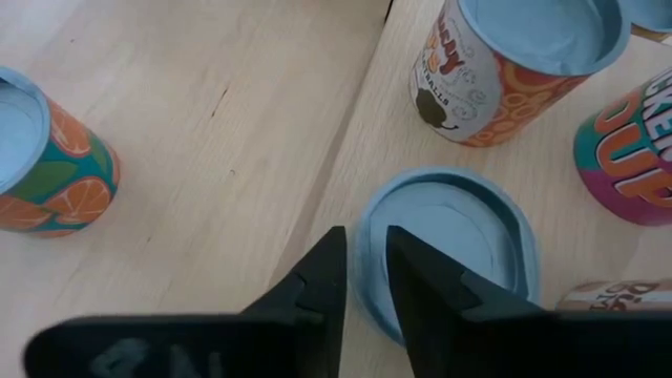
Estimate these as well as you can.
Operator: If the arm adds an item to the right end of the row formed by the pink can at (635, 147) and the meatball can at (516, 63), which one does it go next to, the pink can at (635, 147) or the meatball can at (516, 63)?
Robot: The pink can.
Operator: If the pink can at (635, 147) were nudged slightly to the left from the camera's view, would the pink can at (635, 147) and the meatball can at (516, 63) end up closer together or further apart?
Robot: Closer together.
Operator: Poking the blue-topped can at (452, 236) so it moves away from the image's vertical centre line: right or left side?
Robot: Left.
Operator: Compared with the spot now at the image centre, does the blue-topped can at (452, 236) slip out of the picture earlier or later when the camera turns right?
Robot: Later.
